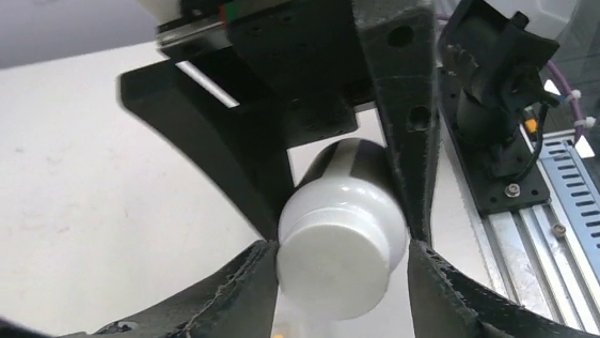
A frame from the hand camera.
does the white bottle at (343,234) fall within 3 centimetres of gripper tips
yes
